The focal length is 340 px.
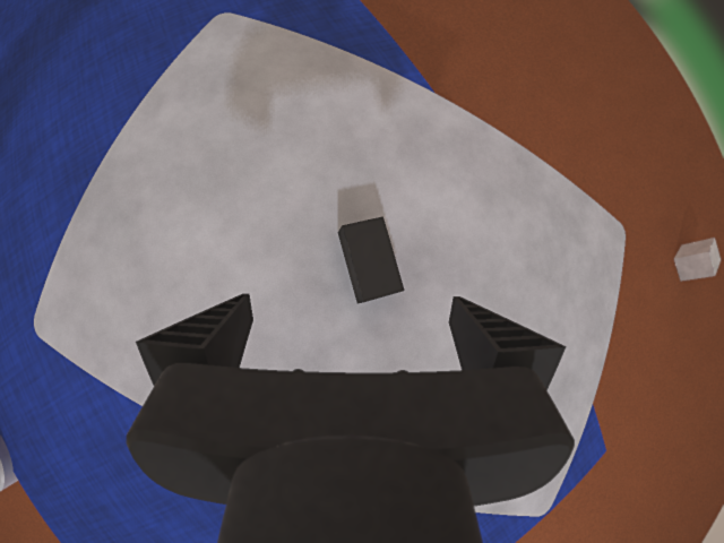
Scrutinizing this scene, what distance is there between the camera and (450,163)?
335mm

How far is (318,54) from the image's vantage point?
12.61 inches

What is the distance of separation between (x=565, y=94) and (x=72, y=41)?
6.333 ft

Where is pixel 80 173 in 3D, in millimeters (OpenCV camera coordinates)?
(-283, -98, 250)

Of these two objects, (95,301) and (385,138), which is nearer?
(95,301)

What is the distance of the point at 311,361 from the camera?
27.9 cm

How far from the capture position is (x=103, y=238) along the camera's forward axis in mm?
250

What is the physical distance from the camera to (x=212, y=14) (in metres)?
0.301

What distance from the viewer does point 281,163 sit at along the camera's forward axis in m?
0.296

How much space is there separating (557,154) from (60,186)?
1.640m

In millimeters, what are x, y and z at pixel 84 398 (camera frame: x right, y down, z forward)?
(-258, 118, 226)

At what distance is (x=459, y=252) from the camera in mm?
322

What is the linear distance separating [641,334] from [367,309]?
1.763m

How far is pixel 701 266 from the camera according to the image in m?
1.273

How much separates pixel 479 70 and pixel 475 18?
40.8cm

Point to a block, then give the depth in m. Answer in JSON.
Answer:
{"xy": [370, 259], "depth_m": 0.275}

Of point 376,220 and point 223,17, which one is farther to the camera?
point 223,17
